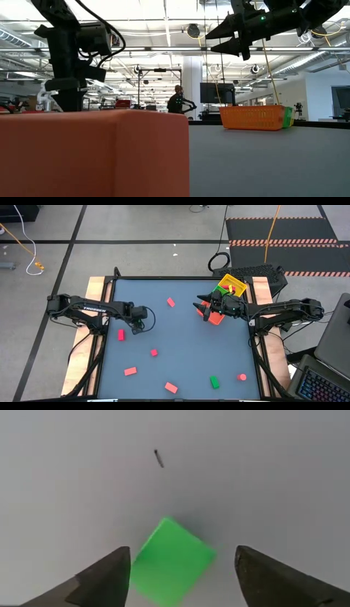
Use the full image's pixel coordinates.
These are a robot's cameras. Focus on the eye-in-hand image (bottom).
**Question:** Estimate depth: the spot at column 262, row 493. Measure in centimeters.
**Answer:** 12.1 centimeters.

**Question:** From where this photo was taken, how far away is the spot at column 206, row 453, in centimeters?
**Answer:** 12.1 centimeters.

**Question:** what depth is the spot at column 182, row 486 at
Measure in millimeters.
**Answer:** 124 millimeters.

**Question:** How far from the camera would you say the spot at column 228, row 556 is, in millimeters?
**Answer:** 125 millimeters.

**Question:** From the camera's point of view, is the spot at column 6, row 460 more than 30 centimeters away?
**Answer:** No.

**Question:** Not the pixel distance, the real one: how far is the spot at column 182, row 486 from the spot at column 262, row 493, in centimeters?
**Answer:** 4.0 centimeters.

